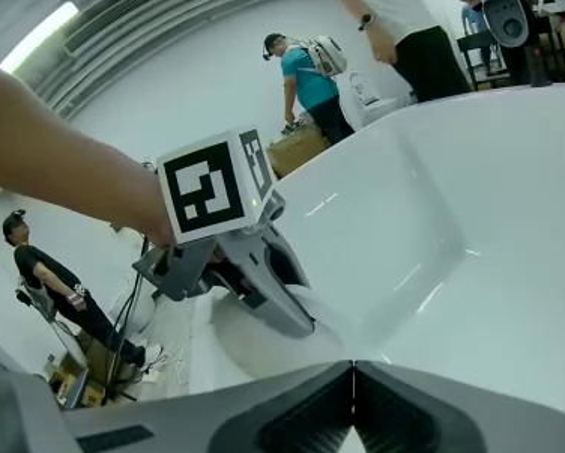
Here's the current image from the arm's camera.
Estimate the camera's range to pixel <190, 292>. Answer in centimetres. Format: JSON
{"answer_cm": 21.2}
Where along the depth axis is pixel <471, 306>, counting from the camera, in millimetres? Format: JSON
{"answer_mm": 405}
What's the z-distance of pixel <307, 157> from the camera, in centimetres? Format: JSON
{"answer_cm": 227.1}
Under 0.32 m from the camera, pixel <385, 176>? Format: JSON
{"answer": false}
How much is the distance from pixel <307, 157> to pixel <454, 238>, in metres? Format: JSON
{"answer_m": 1.890}
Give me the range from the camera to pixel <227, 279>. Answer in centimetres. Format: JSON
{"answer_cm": 20.7}
